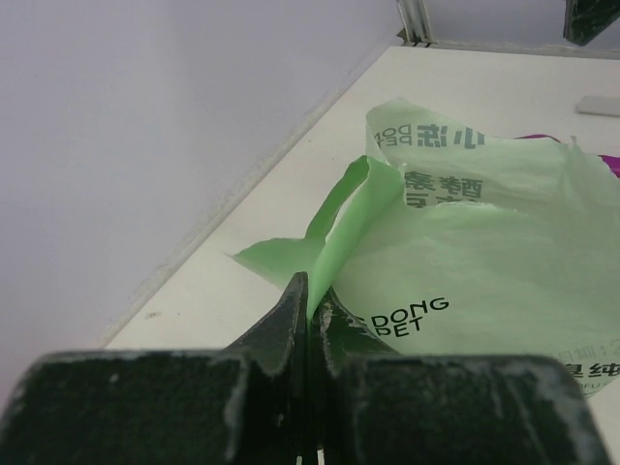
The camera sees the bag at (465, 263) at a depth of 137 mm.
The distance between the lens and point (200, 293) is 568 mm.
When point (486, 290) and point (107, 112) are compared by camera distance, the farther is point (107, 112).
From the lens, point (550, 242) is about 133 mm away.
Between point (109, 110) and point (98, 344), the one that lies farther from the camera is point (98, 344).
